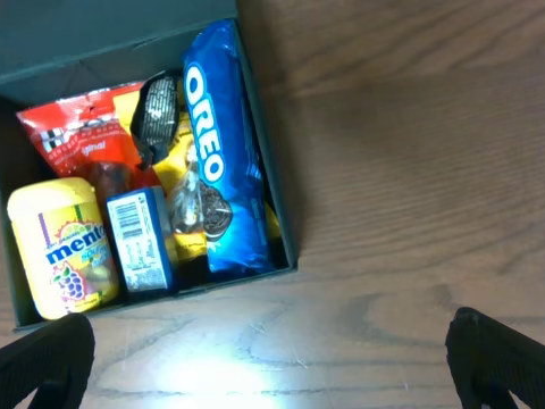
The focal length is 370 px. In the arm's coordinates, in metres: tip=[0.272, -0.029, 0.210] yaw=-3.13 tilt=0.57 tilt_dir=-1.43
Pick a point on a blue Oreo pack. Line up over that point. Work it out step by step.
Blue Oreo pack: at (231, 176)
Going straight down, the gripper lands at: (289, 278)
Gap right in the image: about -0.035 m
Gap up in the image: about 0.070 m
Image right, in the arm's axes = (cos(yaw), sin(yaw)) = (cos(-3.13), sin(-3.13)) = (-1.000, -0.012)
Image up, in the arm's axes = (-sin(yaw), cos(yaw)) = (0.012, -1.000)
Move = gap right * image right + gap up * image up = -0.035 * (-1.000, -0.012) + 0.070 * (0.012, -1.000) = (0.036, -0.070) m
Target = tip + move = (0.272, -0.029) + (0.036, -0.070) = (0.308, -0.099) m
Length of the move = sqrt(0.036^2 + (-0.070)^2) = 0.079 m
Lined up already (within 0.02 m)? 0.079 >= 0.02, so no
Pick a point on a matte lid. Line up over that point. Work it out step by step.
Matte lid: at (49, 33)
Going straight down, the gripper lands at: (289, 278)
Gap right in the image: about -0.175 m
Gap up in the image: about 0.183 m
Image right, in the arm's axes = (cos(yaw), sin(yaw)) = (cos(-3.13), sin(-3.13)) = (-1.000, -0.012)
Image up, in the arm's axes = (-sin(yaw), cos(yaw)) = (0.012, -1.000)
Move = gap right * image right + gap up * image up = -0.175 * (-1.000, -0.012) + 0.183 * (0.012, -1.000) = (0.177, -0.181) m
Target = tip + move = (0.272, -0.029) + (0.177, -0.181) = (0.449, -0.210) m
Length of the move = sqrt(0.177^2 + (-0.181)^2) = 0.253 m
Lined up already (within 0.02 m)? 0.253 >= 0.02, so no
